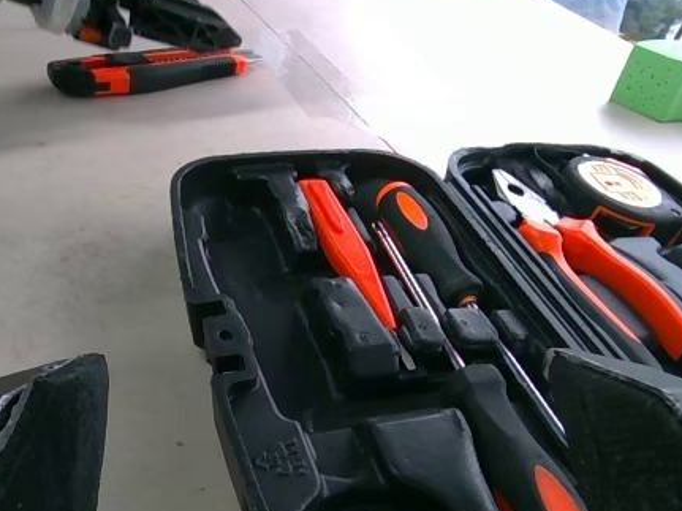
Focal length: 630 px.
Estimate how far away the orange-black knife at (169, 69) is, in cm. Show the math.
Physical size ≈ 14.3 cm
Endpoints: (50, 79), (250, 63)
Size in the image = √((250 - 50)² + (79 - 63)²) = 201 px
Depth = focal length × physical size / size in the image = 630 × 14.3 / 201 = 44.8 cm
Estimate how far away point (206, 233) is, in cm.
29.1
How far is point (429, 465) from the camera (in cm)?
20.6
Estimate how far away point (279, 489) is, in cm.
19.4
